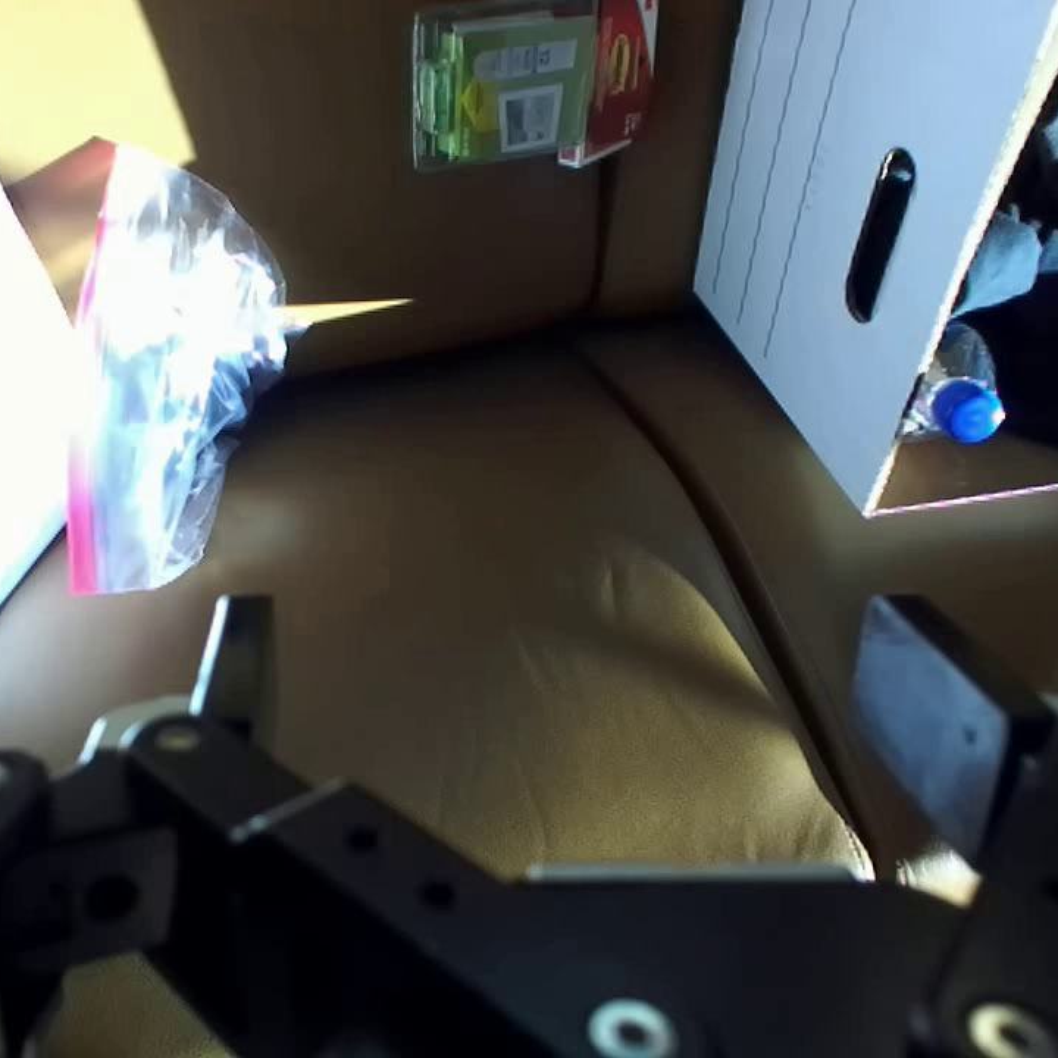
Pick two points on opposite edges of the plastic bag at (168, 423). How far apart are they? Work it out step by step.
Physical size: about 25.6 cm
Endpoints: (130, 591), (221, 193)
Size in the image = sqrt((221 - 130)^2 + (591 - 193)^2) = 408 px
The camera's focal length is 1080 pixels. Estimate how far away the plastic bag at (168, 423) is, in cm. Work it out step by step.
Depth = focal length * physical size / size in the image = 1080 * 25.6 / 408 = 67.8 cm
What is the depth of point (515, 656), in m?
0.65
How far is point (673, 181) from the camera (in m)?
0.79
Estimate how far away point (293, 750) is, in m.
0.61
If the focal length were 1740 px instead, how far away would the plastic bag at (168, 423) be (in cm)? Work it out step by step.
Depth = focal length * physical size / size in the image = 1740 * 25.6 / 408 = 109.2 cm
